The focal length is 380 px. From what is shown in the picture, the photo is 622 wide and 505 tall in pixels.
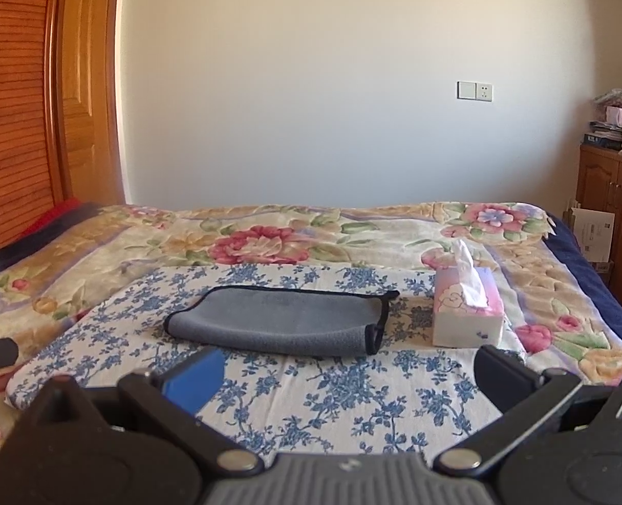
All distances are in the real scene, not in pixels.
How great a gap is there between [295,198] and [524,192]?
3.738ft

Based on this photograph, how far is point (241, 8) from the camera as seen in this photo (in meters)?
1.580

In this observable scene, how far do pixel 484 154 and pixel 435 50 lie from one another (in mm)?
543

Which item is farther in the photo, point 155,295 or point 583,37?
point 583,37

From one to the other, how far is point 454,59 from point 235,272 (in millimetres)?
1437

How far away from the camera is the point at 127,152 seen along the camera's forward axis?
197.8 centimetres

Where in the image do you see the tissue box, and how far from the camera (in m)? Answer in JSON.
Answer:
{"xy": [467, 319], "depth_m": 0.426}

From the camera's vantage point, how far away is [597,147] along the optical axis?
1318mm

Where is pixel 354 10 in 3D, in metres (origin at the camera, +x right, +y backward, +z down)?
(0.170, -1.496, -1.125)

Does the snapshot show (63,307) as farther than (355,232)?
No

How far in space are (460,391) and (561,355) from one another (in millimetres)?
195

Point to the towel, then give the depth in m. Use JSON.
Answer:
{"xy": [287, 319], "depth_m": 0.525}

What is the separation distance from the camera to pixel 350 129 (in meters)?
1.709

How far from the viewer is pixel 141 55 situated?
175.2 cm

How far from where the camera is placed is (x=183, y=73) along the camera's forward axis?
5.756ft

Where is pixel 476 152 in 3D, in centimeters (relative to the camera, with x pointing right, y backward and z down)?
(76.4, -161.3, -47.4)

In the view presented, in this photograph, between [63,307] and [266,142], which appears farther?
[266,142]

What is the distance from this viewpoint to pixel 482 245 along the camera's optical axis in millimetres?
823

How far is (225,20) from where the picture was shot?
1.615m
